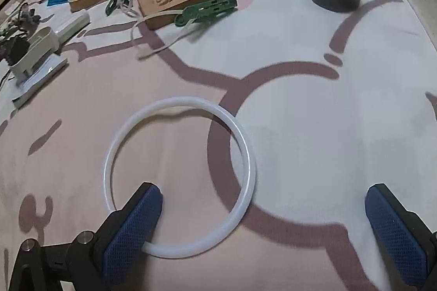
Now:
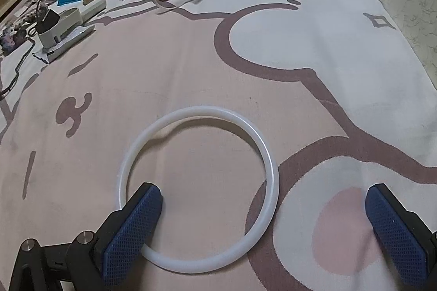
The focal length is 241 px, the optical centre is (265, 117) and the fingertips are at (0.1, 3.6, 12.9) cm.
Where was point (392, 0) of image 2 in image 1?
out of view
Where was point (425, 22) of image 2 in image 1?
out of view
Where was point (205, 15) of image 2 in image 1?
[202, 75]
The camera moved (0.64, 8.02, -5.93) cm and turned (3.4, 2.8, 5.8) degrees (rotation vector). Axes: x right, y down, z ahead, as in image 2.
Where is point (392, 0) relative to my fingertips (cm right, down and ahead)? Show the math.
In image 1: out of view, so can't triangulate
Estimated depth: about 20.2 cm
Right of the camera: about 13.1 cm
Down from the camera: about -12.1 cm
Offset = (right, down, depth) - fingertips = (13.1, -12.1, 20.2) - (0.1, 3.6, 12.9) = (13.0, -15.7, 7.3) cm
Between the fingers? no
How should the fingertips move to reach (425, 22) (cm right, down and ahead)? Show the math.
In image 1: out of view, so can't triangulate
Estimated depth: about 15.2 cm
Right of the camera: about 12.9 cm
Down from the camera: about -7.7 cm
Offset = (right, down, depth) - fingertips = (12.9, -7.7, 15.2) - (0.1, 3.6, 12.9) = (12.8, -11.3, 2.3) cm
Between the fingers? no
